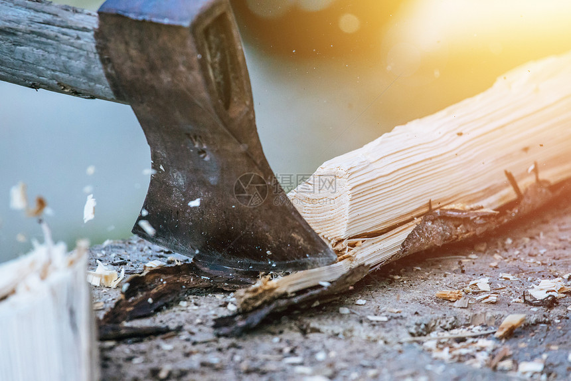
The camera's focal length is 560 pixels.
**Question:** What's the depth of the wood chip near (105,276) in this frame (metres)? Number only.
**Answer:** 0.378

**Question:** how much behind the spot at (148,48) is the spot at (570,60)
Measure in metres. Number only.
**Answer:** 0.194

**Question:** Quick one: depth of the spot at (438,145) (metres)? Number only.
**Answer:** 0.438

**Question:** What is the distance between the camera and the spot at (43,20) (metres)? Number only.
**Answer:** 0.330

